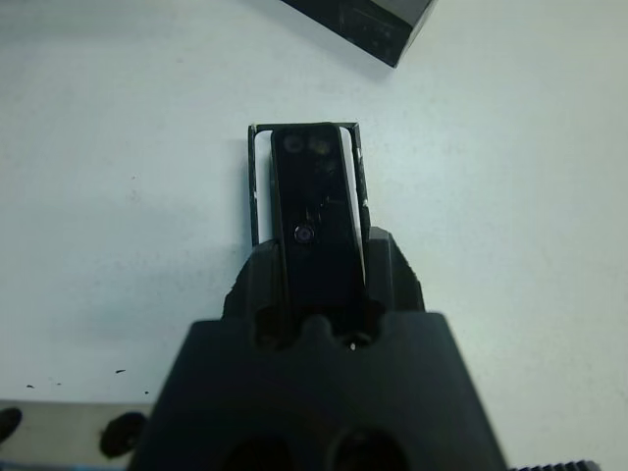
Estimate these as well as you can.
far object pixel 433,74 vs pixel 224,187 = Pixel 433,74.
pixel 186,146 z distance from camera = 5.4 in.
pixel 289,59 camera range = 6.0 in.
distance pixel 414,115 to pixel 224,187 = 4.2 in.
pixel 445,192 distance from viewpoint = 6.0 in.
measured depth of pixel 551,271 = 6.0 in.
